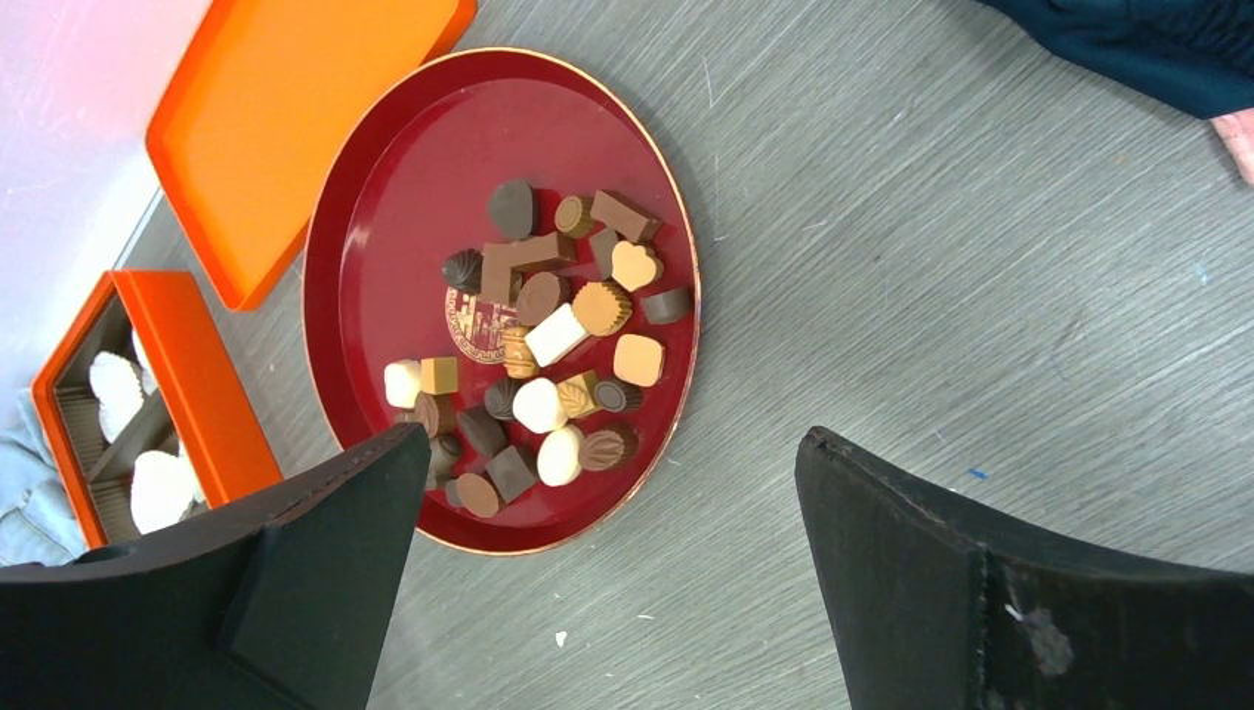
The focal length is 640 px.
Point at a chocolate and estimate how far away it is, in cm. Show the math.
Position in the image: (481, 428)
Opposite edges: (466, 410), (497, 451)
Apparent span = √((497 − 466)² + (451 − 410)²) = 51 px
Physical span ≈ 3.2 cm
Depth = focal length × physical span / apparent span = 640 × 3.2 / 51 = 40.2 cm
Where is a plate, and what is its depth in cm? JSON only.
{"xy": [499, 117], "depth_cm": 39.3}
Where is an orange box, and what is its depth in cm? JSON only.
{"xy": [154, 299], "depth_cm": 51.9}
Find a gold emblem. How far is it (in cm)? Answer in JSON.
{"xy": [476, 318], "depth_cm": 41.0}
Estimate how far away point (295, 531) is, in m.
0.090
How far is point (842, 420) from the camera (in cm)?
31.4
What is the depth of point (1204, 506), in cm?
25.1
